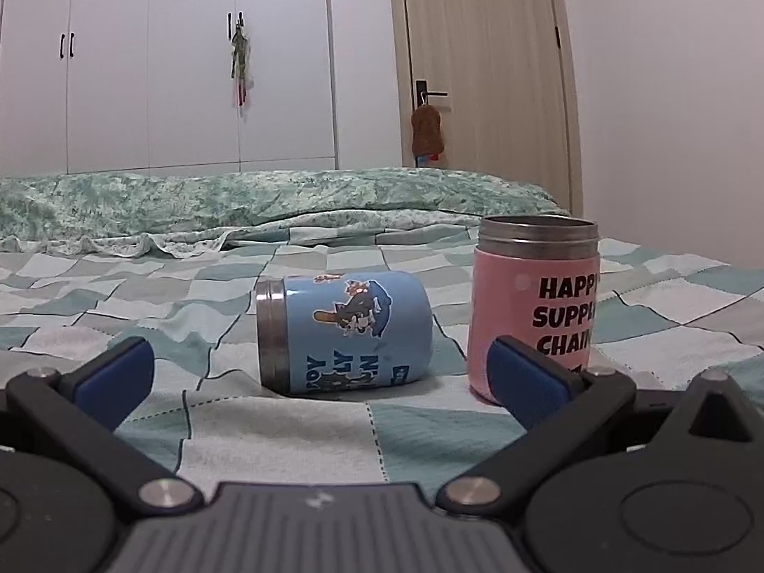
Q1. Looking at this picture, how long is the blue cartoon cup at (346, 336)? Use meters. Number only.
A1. 0.115

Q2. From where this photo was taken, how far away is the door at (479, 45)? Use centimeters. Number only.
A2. 236.5

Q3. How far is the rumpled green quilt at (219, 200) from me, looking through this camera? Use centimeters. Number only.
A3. 121.5

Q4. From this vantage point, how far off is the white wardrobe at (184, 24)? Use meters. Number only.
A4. 2.303

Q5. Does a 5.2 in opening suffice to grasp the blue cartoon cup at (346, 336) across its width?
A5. yes

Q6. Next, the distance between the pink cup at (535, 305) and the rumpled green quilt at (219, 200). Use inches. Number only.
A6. 39.6

